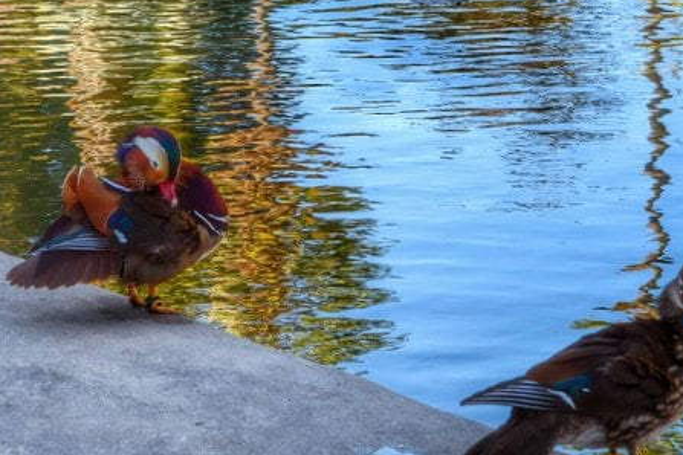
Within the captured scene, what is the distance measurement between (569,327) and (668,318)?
9.88ft

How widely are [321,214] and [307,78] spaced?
503 centimetres

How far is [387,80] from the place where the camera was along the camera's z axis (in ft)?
51.6

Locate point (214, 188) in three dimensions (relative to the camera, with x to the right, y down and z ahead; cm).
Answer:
(-59, -18, 798)

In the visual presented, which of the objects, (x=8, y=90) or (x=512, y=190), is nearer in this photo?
(x=512, y=190)

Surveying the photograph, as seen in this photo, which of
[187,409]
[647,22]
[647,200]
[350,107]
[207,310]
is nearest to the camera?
[187,409]

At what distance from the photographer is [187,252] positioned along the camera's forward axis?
7808 mm

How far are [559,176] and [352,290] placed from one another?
9.27 feet

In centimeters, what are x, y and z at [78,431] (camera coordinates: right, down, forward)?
(-97, 75, 636)

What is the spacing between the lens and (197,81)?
16.1 meters

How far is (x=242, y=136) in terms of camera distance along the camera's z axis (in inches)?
537

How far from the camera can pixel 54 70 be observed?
1686 centimetres

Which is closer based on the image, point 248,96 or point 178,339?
point 178,339

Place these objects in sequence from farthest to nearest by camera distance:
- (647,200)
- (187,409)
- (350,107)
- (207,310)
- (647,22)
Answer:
(647,22)
(350,107)
(647,200)
(207,310)
(187,409)

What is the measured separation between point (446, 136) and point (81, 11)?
29.5 feet

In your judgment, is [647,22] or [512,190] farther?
[647,22]

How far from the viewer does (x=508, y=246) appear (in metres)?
10.4

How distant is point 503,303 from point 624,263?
0.97m

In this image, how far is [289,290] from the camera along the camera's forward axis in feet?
31.8

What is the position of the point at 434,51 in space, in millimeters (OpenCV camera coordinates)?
(934, -1769, 17268)

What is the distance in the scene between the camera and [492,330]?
8.88 m

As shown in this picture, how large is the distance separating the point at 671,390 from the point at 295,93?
982 cm

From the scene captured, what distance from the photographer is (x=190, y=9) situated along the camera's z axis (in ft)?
69.2
